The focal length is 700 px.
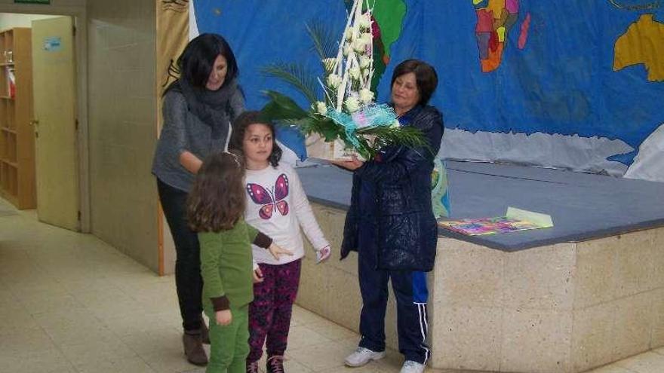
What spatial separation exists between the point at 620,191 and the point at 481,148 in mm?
1755

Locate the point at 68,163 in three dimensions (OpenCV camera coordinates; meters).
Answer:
(-2.24, -0.19, 5.93)

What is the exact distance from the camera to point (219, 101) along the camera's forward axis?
283 centimetres

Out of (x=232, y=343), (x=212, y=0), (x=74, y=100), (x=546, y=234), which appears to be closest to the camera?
(x=232, y=343)

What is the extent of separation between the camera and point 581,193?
13.3 feet

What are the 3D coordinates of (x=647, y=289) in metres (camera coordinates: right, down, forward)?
(1.43, 0.47, 3.16)

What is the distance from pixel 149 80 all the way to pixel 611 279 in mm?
2967

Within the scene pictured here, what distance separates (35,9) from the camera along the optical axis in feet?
17.6

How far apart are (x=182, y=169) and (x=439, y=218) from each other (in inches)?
46.0

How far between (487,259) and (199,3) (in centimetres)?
251

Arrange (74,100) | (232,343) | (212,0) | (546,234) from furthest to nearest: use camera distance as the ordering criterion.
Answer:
1. (74,100)
2. (212,0)
3. (546,234)
4. (232,343)

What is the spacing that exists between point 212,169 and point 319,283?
62.0 inches

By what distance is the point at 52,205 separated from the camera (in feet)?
20.2

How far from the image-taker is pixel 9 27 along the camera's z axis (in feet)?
25.1

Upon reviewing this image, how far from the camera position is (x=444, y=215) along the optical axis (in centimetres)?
326

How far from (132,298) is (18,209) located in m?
3.69

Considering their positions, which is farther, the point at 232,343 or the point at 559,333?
the point at 559,333

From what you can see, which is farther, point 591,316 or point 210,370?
point 591,316

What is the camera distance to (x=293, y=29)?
4.76 m

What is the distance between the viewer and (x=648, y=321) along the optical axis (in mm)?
3209

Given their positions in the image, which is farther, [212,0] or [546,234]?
[212,0]

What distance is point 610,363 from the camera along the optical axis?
3.09m

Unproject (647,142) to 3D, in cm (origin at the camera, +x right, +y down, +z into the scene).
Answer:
(204, -28, 452)
